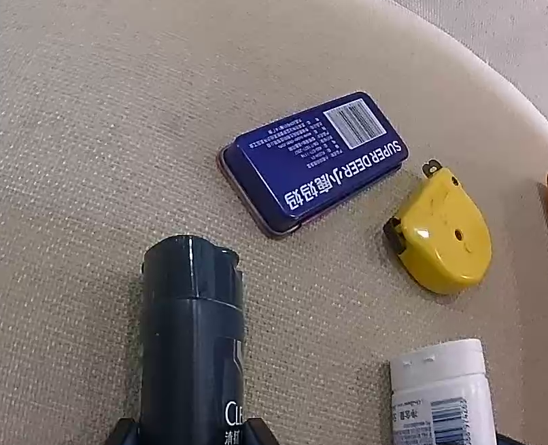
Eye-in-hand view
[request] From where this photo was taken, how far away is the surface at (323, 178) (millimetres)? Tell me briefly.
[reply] 209 mm from the camera.
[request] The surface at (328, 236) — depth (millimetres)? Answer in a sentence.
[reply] I'd say 220 mm.
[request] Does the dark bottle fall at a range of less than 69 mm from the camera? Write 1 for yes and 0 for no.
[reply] 0
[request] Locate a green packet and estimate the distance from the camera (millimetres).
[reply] I can't find the green packet in this picture.
